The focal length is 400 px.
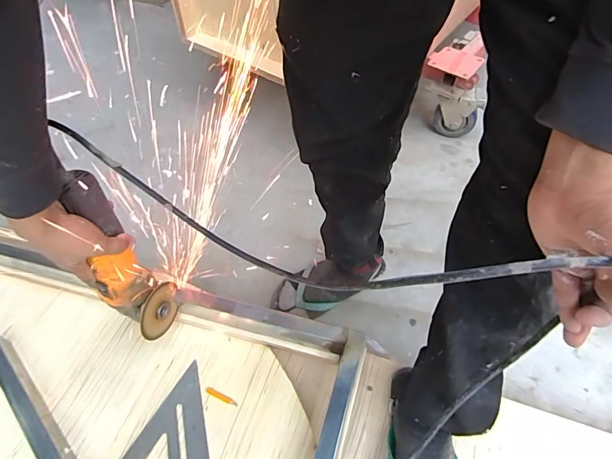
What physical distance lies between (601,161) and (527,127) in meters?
0.075

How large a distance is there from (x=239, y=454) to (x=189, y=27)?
3.198 ft

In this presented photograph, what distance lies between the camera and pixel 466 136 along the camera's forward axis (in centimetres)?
120.7

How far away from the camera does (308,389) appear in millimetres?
666

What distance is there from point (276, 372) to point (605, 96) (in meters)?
0.528

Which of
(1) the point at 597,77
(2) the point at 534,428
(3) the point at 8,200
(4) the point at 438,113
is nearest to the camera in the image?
(1) the point at 597,77

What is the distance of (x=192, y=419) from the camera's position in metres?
0.583

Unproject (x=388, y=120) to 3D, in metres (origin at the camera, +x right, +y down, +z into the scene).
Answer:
(0.110, -0.146, 0.539)

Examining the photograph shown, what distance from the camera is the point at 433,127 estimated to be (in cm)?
120.8

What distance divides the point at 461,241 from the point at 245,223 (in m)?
0.653

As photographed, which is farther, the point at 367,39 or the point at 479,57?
the point at 479,57

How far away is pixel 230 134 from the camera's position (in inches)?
27.79

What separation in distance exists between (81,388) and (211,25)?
877 mm

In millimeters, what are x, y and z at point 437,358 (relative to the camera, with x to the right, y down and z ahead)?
(161, 159, 493)

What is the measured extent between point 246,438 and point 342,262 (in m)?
0.353

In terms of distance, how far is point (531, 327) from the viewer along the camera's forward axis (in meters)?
0.420

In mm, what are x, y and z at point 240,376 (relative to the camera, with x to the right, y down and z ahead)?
(-101, 227, 621)

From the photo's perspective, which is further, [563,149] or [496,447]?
[496,447]

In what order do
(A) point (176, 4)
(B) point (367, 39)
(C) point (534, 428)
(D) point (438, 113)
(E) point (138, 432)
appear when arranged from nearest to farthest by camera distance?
(B) point (367, 39)
(E) point (138, 432)
(C) point (534, 428)
(A) point (176, 4)
(D) point (438, 113)

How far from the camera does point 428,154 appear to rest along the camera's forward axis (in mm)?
1160

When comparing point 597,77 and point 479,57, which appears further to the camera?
point 479,57

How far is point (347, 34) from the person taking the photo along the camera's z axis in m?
0.435

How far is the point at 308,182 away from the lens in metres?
1.069
